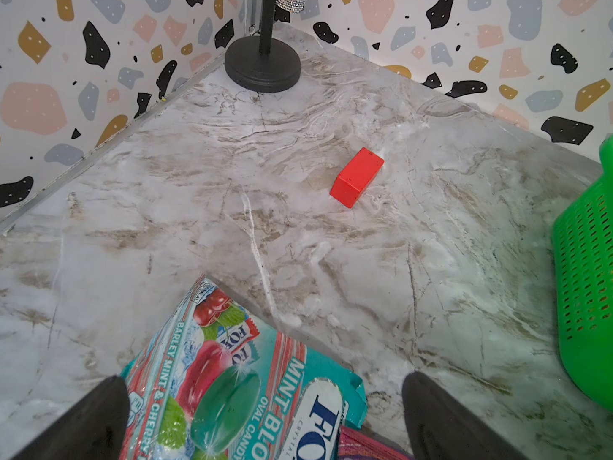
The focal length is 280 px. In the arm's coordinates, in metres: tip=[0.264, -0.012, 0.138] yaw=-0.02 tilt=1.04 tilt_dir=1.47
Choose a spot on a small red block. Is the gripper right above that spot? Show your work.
Small red block: pixel (358, 173)
Going straight down, the gripper lands at: (242, 404)
Offset right in the picture ≈ 0.111 m
Offset up in the picture ≈ 0.191 m
Picture right, in the arm's axes = (cos(yaw), sin(yaw)) = (cos(-0.02), sin(-0.02)) = (1.000, -0.020)
Picture up, in the arm's axes = (-sin(yaw), cos(yaw)) = (0.020, 1.000)
Move = offset right * picture right + offset up * picture up = 0.111 * (1.000, -0.020) + 0.191 * (0.020, 1.000) = (0.115, 0.189) m
Goal = tip + move = (0.264, -0.012) + (0.115, 0.189) = (0.379, 0.177) m
Distance to move = sqrt(0.115^2 + 0.189^2) = 0.221 m
Lined up (within 0.02 m)? 0.221 >= 0.02, so no
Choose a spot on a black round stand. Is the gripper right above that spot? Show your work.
Black round stand: pixel (262, 73)
Going straight down, the gripper lands at: (242, 404)
Offset right in the picture ≈ 0.014 m
Offset up in the picture ≈ 0.358 m
Picture right, in the arm's axes = (cos(yaw), sin(yaw)) = (cos(-0.02), sin(-0.02)) = (1.000, -0.020)
Picture up, in the arm's axes = (-sin(yaw), cos(yaw)) = (0.020, 1.000)
Move = offset right * picture right + offset up * picture up = 0.014 * (1.000, -0.020) + 0.358 * (0.020, 1.000) = (0.021, 0.358) m
Goal = tip + move = (0.264, -0.012) + (0.021, 0.358) = (0.285, 0.346) m
Distance to move = sqrt(0.021^2 + 0.358^2) = 0.359 m
Lined up (within 0.02 m)? 0.359 >= 0.02, so no
